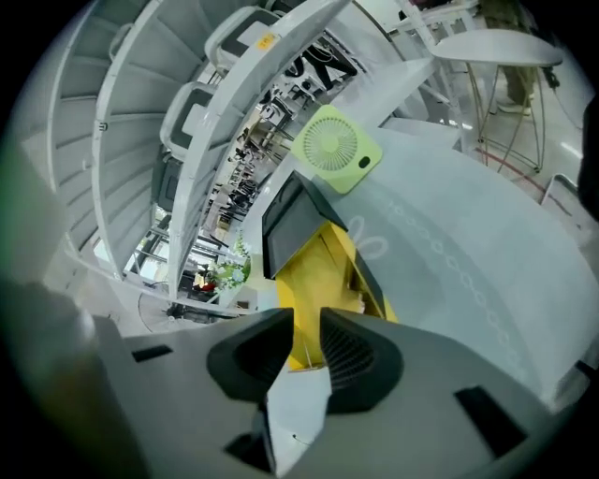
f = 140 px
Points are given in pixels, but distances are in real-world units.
Input: From pixel 419,226, how far is pixel 243,204? A rough figure will do. Don't use digits.
Output: Three hundred thirty-three centimetres
Input: Is pixel 355,282 more distant from the camera than 48 centimetres?
Output: Nope
Input: Checking: how far is pixel 243,204 from my camera right now? A rough figure will do. Don't use digits.
Output: Three hundred two centimetres
Input: How far away does pixel 198,141 sit from the point where this was shot? A rough figure will do. Don't use digits.
Output: Thirty centimetres
Input: Which is at less depth: pixel 421,299 or pixel 365,298?
Output: Pixel 421,299
Input: Find how much deeper pixel 212,167 is than pixel 419,226 in this image. A rough figure will do. Don't use digits.
Output: Sixty-three centimetres
Input: how far between pixel 365,298 and pixel 198,141
A rough figure will do. Don't use digits.
Output: Fifty-five centimetres
